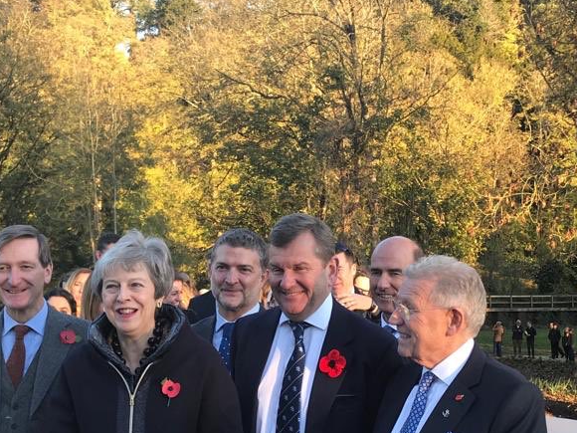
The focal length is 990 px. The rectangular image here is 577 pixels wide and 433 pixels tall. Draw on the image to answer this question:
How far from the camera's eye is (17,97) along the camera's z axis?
39.3m

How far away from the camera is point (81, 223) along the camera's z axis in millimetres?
38590

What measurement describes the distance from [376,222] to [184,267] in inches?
303

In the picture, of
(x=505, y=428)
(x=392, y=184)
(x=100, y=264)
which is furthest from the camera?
(x=392, y=184)

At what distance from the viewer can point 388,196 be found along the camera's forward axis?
2926 centimetres

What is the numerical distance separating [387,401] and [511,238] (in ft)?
85.2

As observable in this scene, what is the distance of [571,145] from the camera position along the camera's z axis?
2179cm

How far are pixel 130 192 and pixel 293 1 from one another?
559 inches

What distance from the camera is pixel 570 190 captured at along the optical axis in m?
20.3

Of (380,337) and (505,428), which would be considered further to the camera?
(380,337)

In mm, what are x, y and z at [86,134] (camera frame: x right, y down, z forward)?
(-7817, -3148, 37985)

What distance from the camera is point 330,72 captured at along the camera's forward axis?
25.7 m

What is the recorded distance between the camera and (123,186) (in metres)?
38.2

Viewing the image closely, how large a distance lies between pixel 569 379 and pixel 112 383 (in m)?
23.3

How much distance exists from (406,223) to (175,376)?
2956 centimetres

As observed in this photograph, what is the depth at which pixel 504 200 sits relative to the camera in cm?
2150

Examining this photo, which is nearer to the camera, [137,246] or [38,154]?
[137,246]

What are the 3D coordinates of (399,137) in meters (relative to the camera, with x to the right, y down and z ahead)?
(3.03, -2.14, 27.25)

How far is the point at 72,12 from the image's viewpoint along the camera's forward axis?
1806 inches

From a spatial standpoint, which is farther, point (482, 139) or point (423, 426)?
point (482, 139)

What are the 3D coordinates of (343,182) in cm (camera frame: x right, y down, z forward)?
(145, -88, 2607)

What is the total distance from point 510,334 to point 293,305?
3391 cm

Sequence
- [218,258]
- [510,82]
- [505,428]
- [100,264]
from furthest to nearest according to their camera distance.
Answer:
[510,82] > [218,258] > [100,264] > [505,428]
